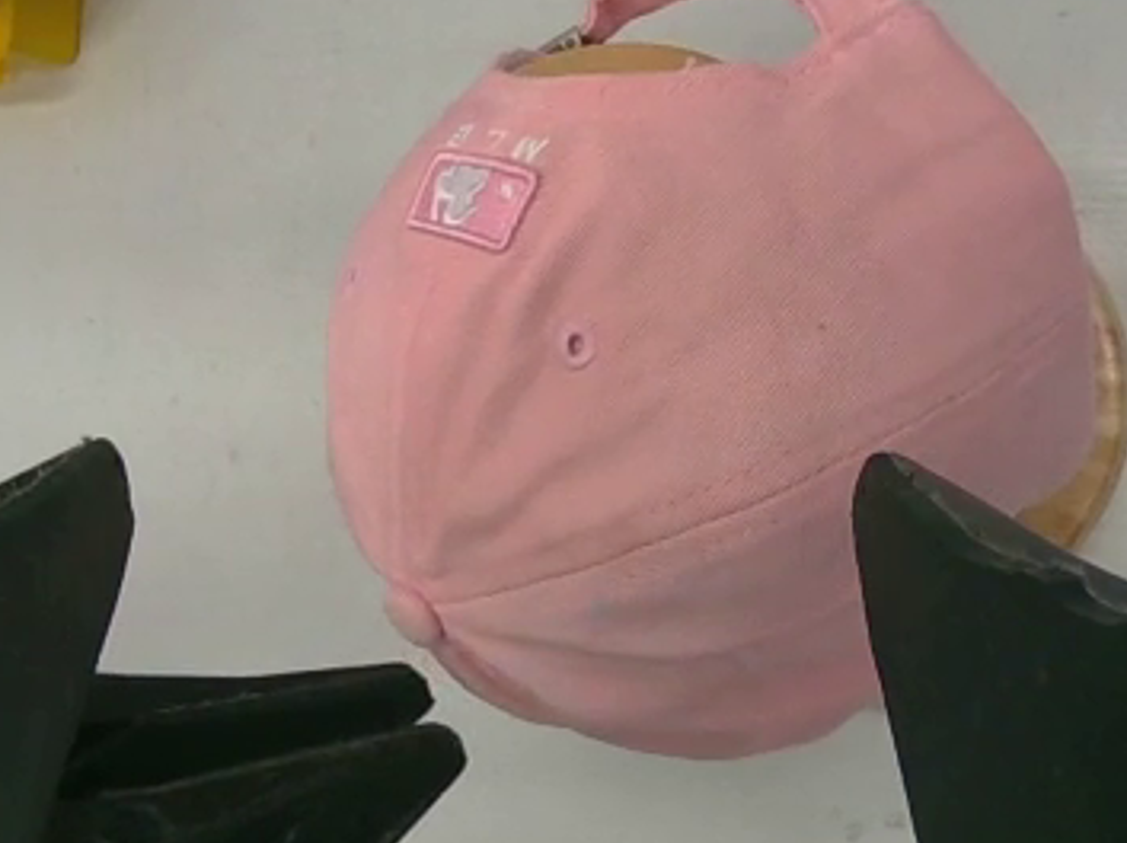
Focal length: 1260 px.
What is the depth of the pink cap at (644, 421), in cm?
24.0
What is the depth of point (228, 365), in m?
0.59
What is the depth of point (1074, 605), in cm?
9.5
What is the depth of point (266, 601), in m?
0.57
